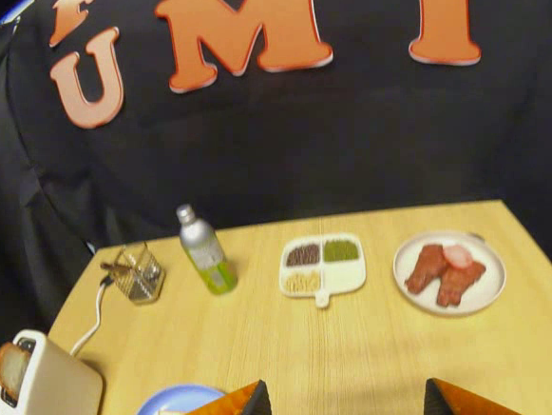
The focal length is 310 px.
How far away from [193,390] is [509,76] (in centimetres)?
81.5

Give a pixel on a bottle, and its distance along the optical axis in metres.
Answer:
(205, 250), 0.517 metres

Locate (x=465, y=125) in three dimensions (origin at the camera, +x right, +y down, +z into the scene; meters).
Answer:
(0.356, -0.206, 0.519)

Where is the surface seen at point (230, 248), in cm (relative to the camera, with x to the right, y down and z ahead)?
(-10.7, 10.5, 71.1)

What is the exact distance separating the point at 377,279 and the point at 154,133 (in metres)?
0.620

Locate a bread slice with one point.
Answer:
(10,369)

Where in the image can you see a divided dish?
(322, 266)

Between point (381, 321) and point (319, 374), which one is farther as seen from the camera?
point (381, 321)

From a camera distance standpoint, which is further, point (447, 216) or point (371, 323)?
point (447, 216)

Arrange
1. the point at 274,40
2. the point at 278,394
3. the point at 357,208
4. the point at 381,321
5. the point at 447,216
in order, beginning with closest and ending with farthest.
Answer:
1. the point at 278,394
2. the point at 381,321
3. the point at 274,40
4. the point at 447,216
5. the point at 357,208

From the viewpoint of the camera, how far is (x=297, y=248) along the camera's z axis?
2.061 ft

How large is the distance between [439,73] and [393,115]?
0.437 ft

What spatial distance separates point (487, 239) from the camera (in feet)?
1.653

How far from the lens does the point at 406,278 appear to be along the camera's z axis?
1.550 feet

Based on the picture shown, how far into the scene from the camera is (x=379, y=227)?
626mm

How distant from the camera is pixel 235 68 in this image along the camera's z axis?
1.824ft

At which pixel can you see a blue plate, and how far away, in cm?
[173, 402], 35.6 cm

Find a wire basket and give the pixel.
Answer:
[138,274]

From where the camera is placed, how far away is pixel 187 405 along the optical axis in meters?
0.353

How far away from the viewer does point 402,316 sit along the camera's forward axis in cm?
41.6

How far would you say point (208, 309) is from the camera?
0.547 meters

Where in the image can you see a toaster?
(48, 395)

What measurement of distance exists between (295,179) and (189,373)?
0.498 meters
